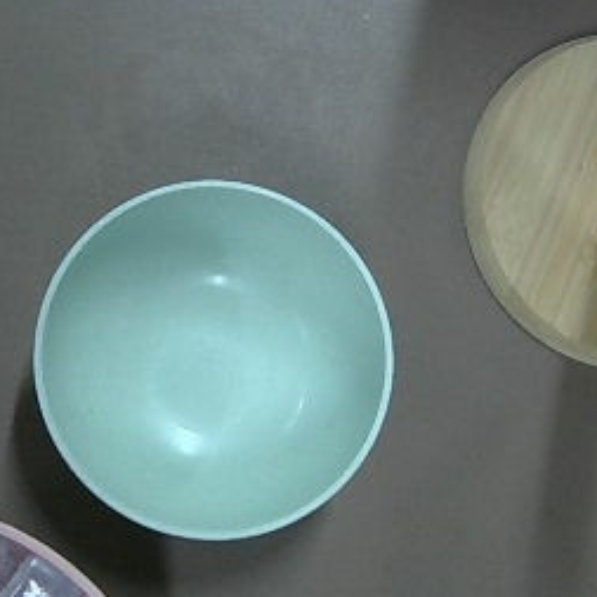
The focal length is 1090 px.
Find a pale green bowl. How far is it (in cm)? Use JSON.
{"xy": [211, 364], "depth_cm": 45.3}
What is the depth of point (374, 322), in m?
0.416
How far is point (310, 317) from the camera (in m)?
0.443
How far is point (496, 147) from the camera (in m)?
0.475
